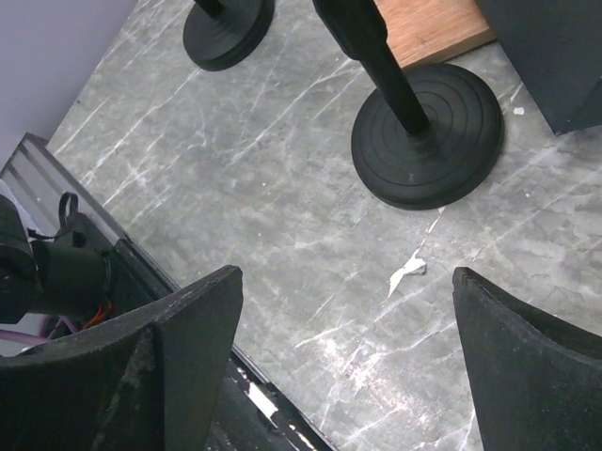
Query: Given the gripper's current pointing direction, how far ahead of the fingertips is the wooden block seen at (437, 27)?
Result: Roughly 0.226 meters ahead of the tips.
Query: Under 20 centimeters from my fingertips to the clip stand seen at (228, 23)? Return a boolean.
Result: false
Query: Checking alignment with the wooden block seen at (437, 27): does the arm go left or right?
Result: right
